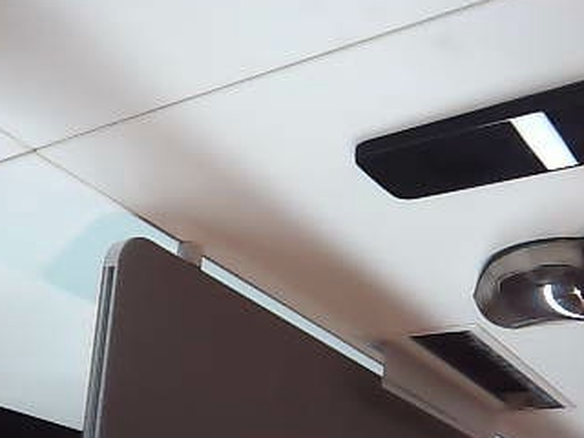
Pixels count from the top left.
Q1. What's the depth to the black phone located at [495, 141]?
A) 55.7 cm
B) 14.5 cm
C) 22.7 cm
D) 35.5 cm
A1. A) 55.7 cm

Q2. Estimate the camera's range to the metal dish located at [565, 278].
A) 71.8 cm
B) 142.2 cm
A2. A) 71.8 cm

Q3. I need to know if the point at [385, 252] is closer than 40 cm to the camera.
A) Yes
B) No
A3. B) No

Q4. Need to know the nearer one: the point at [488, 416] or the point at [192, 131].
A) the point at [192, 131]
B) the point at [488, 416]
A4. A) the point at [192, 131]

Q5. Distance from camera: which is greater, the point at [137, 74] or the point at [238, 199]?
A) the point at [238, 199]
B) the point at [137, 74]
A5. A) the point at [238, 199]

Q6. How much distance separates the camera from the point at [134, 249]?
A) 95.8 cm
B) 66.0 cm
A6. B) 66.0 cm

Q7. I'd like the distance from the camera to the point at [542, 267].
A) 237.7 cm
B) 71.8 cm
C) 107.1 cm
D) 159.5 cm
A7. B) 71.8 cm

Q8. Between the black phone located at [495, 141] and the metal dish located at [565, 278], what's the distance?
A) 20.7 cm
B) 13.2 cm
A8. A) 20.7 cm

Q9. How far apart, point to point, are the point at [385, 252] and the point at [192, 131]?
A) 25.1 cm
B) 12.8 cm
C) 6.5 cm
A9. A) 25.1 cm

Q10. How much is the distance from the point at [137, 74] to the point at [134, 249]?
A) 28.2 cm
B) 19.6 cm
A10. B) 19.6 cm

